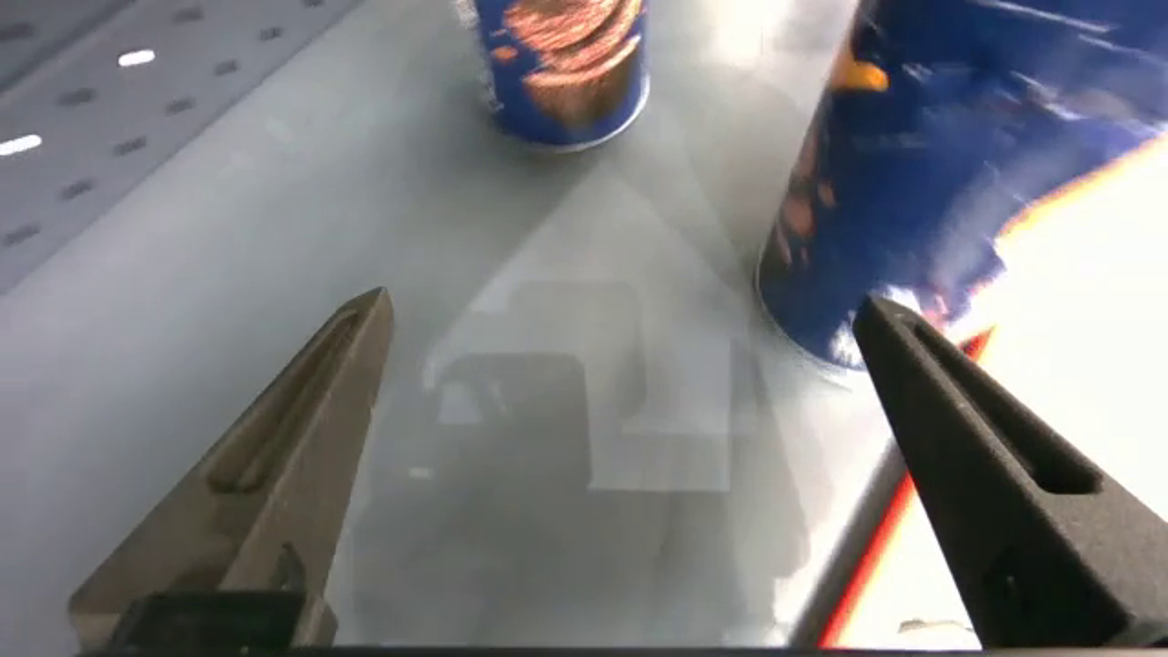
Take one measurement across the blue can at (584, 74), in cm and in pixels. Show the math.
Physical span ≈ 6.1 cm
Endpoints: (484, 74), (646, 74)
Span in pixels = 646 - 484 = 162 px
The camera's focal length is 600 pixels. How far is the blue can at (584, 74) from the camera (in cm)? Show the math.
Distance = focal length · physical span / span in pixels = 600 · 6.1 / 162 = 22.6 cm
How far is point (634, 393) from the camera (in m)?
0.186
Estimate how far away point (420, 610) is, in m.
0.164
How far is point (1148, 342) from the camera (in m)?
0.184
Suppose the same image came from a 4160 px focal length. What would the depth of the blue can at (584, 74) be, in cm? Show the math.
Distance = focal length · physical span / span in pixels = 4160 · 6.1 / 162 = 156.6 cm
